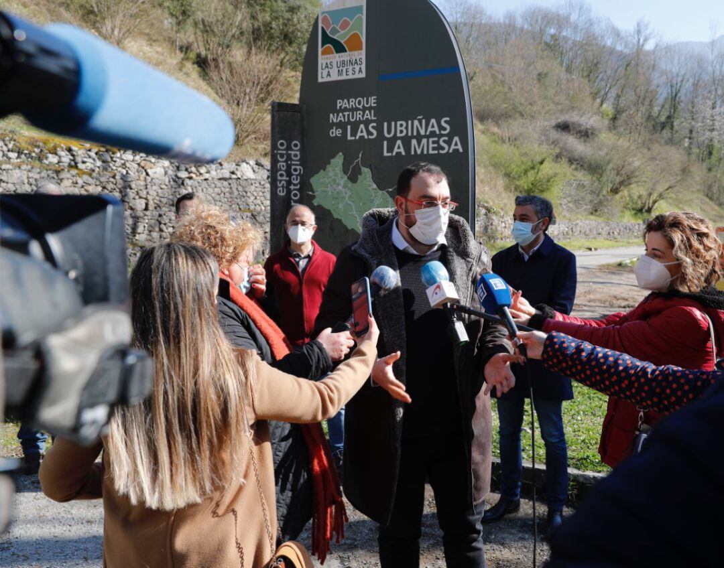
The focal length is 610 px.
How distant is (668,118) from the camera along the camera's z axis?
57188mm

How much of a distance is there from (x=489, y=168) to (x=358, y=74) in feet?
120

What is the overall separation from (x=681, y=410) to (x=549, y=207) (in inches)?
156

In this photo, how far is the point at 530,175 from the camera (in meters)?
40.1

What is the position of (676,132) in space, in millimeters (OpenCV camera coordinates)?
(29576, -14205, 57281)

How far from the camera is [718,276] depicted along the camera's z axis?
2.64 meters

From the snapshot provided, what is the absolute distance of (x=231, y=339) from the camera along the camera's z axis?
226 centimetres

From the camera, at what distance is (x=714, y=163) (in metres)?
55.6

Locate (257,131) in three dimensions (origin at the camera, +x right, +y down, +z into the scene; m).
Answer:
(-3.72, -5.44, 21.75)

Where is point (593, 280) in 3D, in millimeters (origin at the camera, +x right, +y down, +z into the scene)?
(6667, -87, 17547)

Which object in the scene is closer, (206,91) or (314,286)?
(314,286)

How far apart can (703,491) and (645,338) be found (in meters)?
2.12

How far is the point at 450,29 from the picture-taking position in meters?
3.98

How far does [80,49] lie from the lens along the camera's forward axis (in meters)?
0.60

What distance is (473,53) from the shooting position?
53.6 m

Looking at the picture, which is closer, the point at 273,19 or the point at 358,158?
the point at 358,158

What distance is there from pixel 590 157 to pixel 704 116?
2024 cm

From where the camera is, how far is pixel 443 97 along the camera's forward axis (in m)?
4.05

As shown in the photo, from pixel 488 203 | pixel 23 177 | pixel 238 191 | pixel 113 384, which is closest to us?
pixel 113 384

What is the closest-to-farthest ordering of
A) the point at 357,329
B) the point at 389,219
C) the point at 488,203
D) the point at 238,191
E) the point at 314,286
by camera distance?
the point at 357,329, the point at 389,219, the point at 314,286, the point at 238,191, the point at 488,203

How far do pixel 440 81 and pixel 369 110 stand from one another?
0.62 meters

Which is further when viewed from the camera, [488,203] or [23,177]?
[488,203]

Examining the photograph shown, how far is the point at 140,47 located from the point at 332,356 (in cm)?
2626
